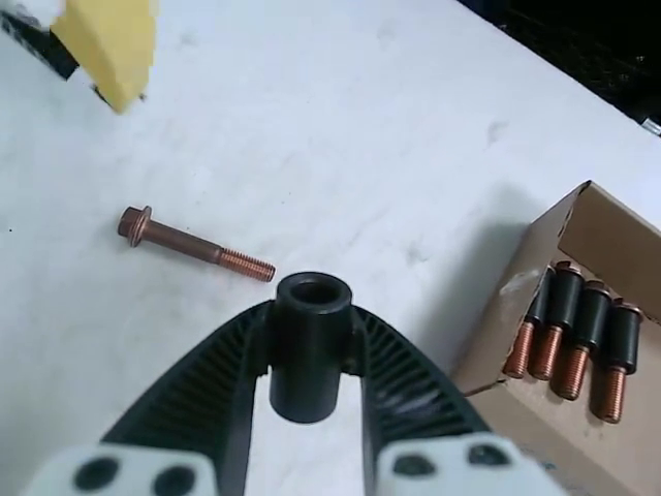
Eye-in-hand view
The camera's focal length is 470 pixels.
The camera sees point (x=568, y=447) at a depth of 7.4 in.
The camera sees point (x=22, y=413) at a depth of 7.1 in.
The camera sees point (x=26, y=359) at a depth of 7.5 in.
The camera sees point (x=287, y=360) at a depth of 4.8 in.
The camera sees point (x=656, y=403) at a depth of 10.3 in.
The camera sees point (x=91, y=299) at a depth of 8.2 in.
